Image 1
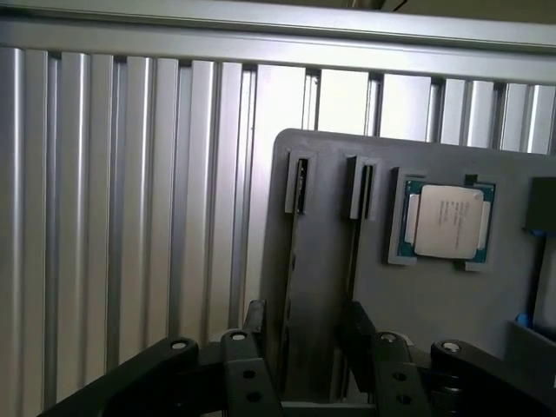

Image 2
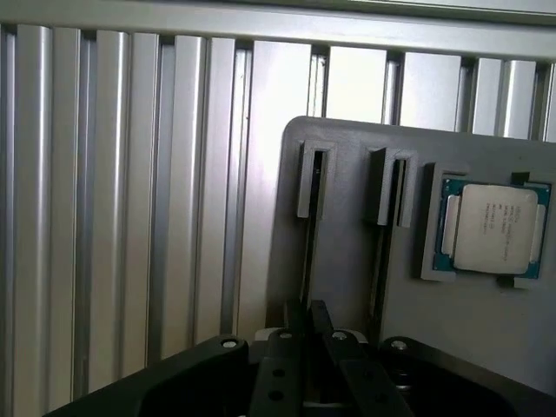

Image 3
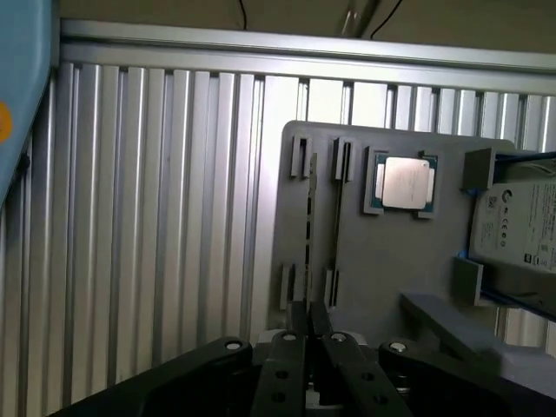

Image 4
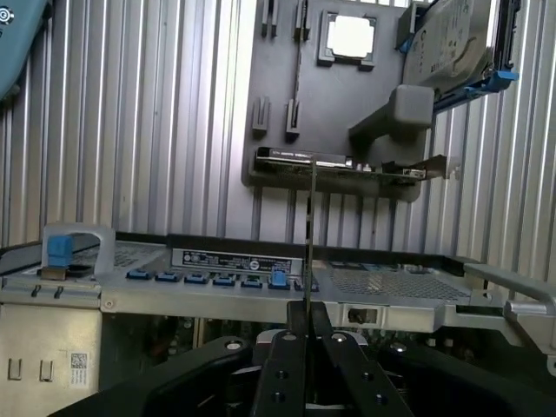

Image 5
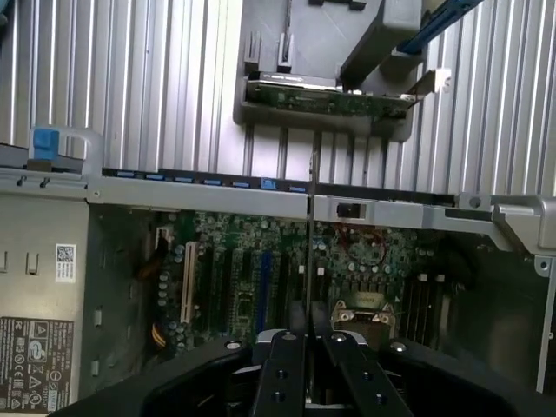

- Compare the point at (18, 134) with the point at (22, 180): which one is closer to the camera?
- the point at (22, 180)
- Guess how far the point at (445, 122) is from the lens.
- about 40.4 centimeters
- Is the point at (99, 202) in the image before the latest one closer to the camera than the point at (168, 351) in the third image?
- no
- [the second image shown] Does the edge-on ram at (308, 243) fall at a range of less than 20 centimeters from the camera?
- yes
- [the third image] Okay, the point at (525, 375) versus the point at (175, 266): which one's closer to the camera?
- the point at (525, 375)
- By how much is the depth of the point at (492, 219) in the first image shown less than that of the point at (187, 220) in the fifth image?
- 17.3 centimeters
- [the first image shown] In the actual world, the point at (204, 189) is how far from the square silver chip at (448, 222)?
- about 14.9 centimeters
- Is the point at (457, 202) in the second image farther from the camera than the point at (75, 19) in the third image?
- no
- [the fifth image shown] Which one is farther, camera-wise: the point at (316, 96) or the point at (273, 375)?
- the point at (316, 96)
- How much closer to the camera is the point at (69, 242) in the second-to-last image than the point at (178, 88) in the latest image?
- 15.3 centimeters
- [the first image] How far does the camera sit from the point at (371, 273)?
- about 21.3 centimeters
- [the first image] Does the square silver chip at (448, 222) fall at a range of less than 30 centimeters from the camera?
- yes
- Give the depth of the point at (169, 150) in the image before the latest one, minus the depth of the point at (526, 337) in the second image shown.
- 20.6 centimeters
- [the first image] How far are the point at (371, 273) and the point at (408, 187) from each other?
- about 5.7 centimeters
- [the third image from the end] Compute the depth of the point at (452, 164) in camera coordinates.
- about 29.6 centimeters
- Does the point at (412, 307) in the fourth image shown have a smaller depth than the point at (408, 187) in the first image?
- no
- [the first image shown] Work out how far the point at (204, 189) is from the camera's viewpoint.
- about 21.9 centimeters
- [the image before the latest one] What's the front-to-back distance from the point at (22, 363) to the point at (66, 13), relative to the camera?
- about 14.8 centimeters
